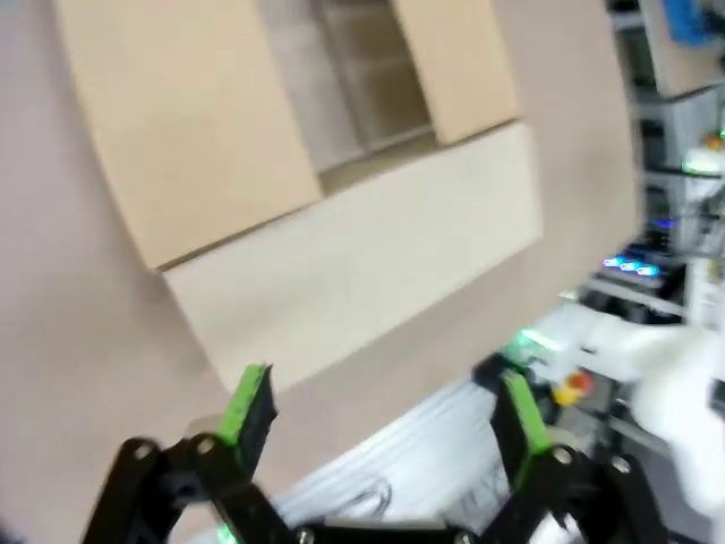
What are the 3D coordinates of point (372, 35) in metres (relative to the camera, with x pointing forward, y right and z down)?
(0.375, 0.001, -0.272)

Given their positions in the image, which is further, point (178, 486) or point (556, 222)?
point (556, 222)

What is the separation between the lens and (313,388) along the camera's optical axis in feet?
1.437

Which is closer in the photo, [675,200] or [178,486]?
[178,486]

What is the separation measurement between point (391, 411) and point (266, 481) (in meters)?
0.177

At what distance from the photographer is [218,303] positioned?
255mm

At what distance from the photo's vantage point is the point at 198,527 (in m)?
0.378

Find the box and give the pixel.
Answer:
(351, 261)

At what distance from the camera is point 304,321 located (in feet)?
0.972

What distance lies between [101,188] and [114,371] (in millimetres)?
166

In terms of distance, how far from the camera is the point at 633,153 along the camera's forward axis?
29.74 inches

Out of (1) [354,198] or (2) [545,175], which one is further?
(2) [545,175]

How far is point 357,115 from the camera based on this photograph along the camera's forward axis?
1.279 ft

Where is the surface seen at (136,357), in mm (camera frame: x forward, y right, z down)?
(334, -218, 61)

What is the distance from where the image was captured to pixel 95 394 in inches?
12.45

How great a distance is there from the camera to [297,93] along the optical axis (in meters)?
0.360

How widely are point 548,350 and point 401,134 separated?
55.3cm

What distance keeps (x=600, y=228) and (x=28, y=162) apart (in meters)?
0.871
